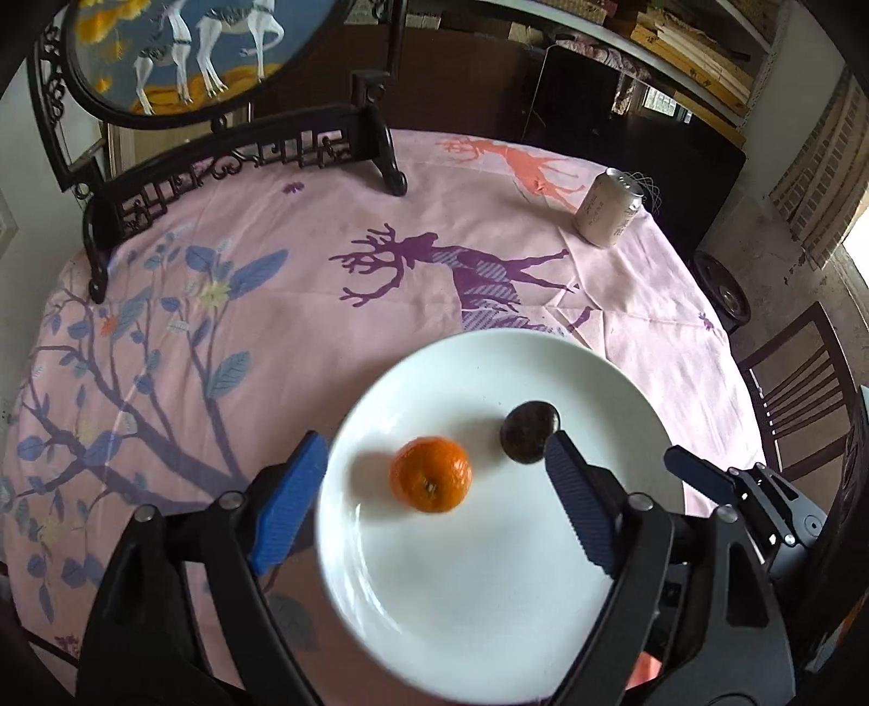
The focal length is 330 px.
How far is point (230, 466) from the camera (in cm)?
18.0
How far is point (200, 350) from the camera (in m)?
0.216
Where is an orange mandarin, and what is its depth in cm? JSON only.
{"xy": [430, 474], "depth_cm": 16.7}
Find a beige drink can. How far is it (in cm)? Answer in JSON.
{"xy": [609, 207], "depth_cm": 32.1}
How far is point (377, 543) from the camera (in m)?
0.167
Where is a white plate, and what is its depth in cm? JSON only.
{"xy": [489, 625], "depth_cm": 15.0}
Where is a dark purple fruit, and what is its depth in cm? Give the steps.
Location: (530, 432)
Opposite edges: (511, 459), (544, 401)
Size in pixels = √((544 − 511)² + (459 − 401)²) = 67 px
Physical size ≈ 4.3 cm
Distance = focal length × physical size ÷ size in pixels = 330 × 4.3 ÷ 67 = 21.2 cm
